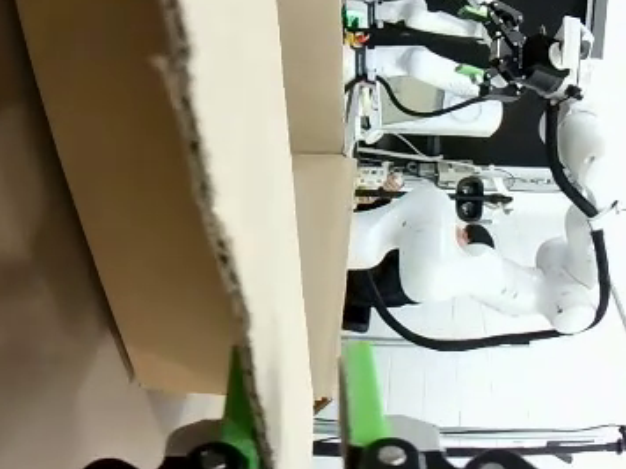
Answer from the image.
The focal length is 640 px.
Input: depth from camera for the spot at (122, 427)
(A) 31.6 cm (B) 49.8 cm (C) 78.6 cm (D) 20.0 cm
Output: (A) 31.6 cm
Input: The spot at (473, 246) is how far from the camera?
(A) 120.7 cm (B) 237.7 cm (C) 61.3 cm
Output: (A) 120.7 cm
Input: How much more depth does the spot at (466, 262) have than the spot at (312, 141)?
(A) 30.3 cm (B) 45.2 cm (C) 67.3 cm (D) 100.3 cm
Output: (C) 67.3 cm
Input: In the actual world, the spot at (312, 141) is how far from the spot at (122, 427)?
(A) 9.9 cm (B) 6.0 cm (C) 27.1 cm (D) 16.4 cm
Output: (C) 27.1 cm
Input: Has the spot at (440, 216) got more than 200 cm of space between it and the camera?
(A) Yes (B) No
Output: (B) No
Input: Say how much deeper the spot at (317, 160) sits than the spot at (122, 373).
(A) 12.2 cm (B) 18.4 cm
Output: (B) 18.4 cm
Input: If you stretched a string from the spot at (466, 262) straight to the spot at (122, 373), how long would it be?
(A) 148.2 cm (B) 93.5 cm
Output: (B) 93.5 cm
